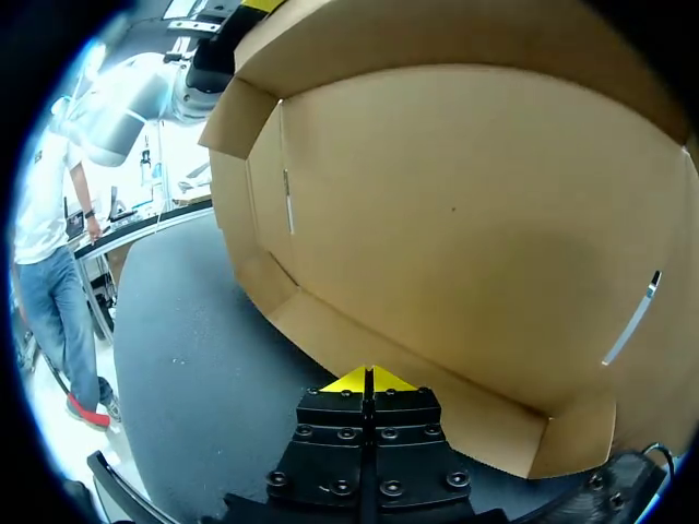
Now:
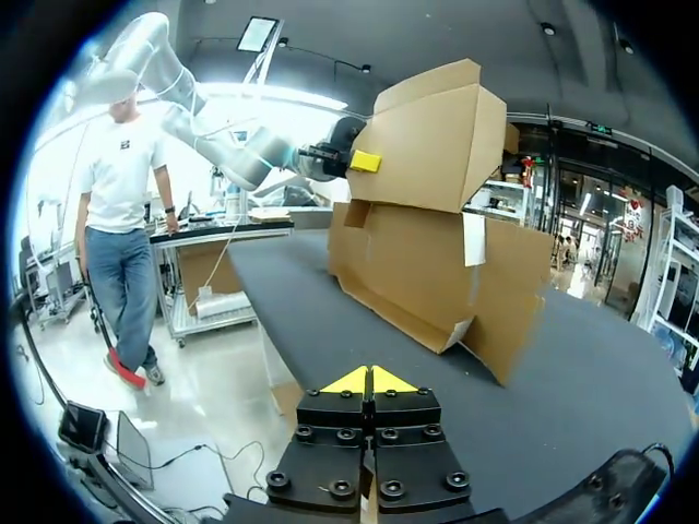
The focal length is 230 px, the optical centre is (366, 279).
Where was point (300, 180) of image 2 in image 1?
hidden
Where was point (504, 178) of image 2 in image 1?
hidden
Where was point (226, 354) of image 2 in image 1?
hidden
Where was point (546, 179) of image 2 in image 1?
hidden
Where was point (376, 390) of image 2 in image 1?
on the gripper
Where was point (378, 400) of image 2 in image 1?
on the gripper
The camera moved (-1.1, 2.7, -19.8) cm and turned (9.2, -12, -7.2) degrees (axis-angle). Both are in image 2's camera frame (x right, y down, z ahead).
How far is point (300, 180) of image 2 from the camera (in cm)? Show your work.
Same point in image 1: hidden, so can't triangulate
Depth ~ 300.4 cm
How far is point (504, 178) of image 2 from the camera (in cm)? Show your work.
Same point in image 1: hidden, so can't triangulate
Depth ~ 220.1 cm
